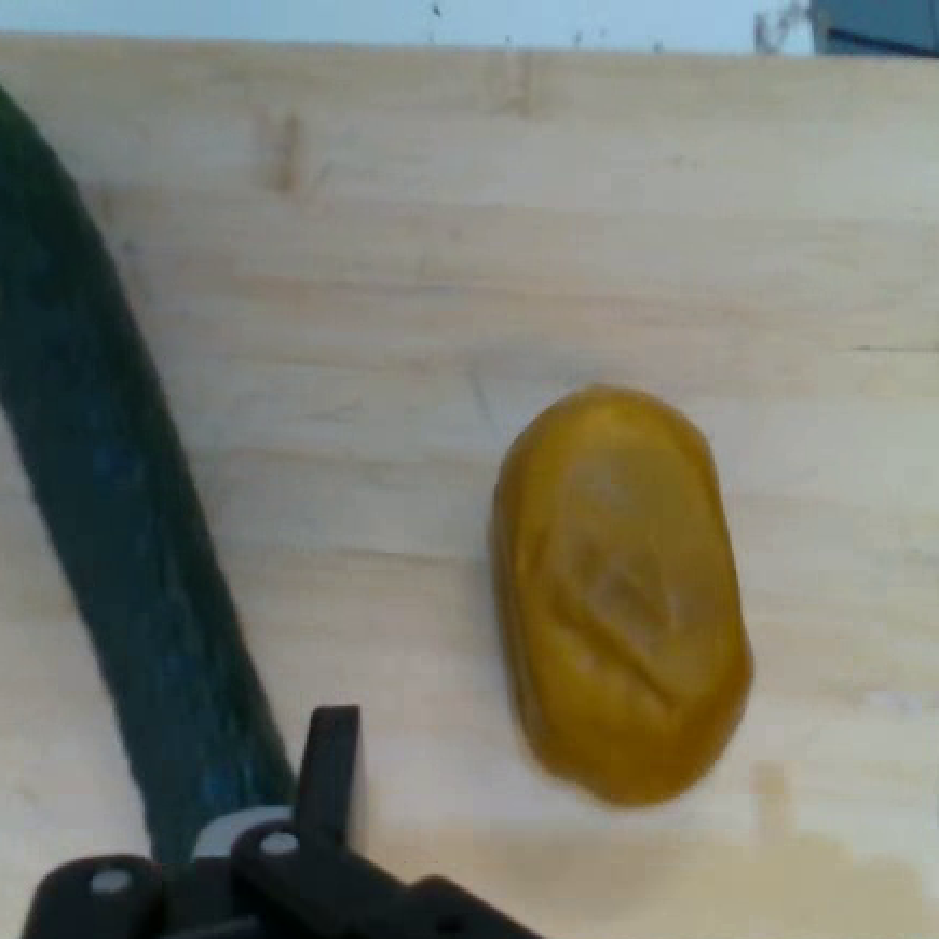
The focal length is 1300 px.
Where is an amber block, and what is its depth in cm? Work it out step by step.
Pixel: (620, 590)
Opposite edges: (581, 390), (654, 803)
Span in pixels = sqrt((654 - 581)^2 + (803 - 390)^2) = 419 px
True span ≈ 9.1 cm
Distance = focal length * true span / span in pixels = 1300 * 9.1 / 419 = 28.2 cm
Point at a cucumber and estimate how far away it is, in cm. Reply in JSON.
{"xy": [91, 463], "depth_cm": 32.2}
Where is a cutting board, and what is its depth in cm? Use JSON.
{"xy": [363, 283], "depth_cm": 36.0}
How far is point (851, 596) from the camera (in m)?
0.32
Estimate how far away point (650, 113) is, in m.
0.36
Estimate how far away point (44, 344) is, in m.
0.33
